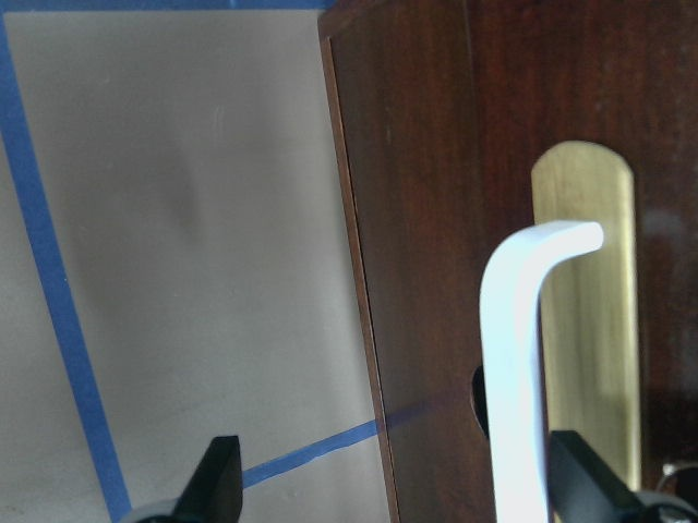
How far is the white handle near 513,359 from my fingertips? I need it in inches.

2.1 in

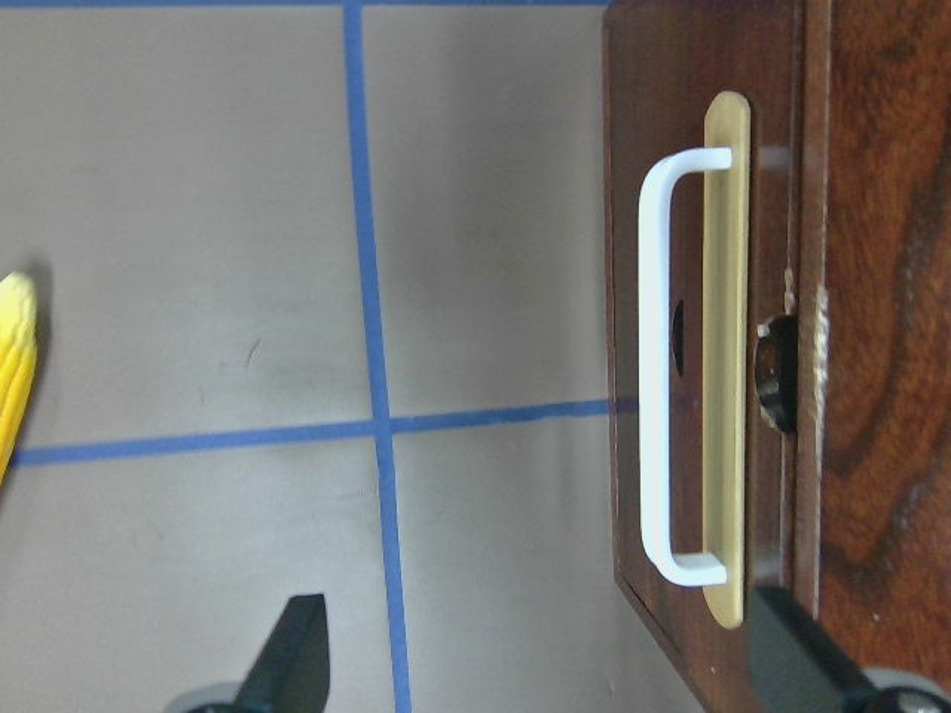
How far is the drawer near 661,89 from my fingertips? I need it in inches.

9.8 in

